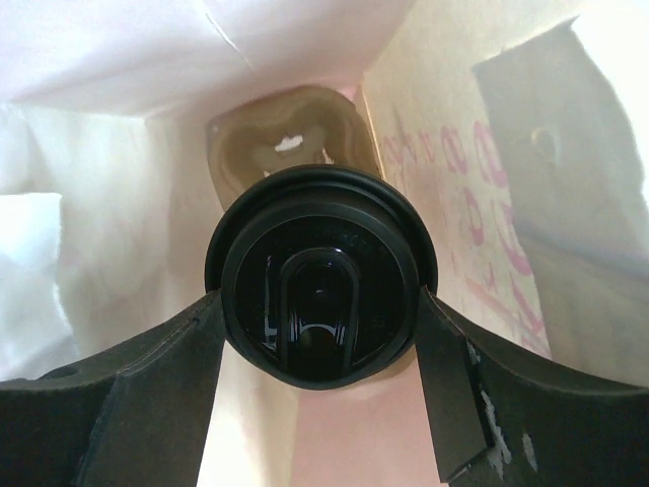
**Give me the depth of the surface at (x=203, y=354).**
Somewhere near 117 mm.

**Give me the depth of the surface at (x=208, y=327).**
Somewhere near 121 mm.

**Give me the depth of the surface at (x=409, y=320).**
Somewhere near 142 mm.

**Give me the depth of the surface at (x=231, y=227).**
Somewhere near 144 mm.

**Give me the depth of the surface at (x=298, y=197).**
Somewhere near 136 mm.

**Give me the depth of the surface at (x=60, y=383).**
Somewhere near 63 mm.

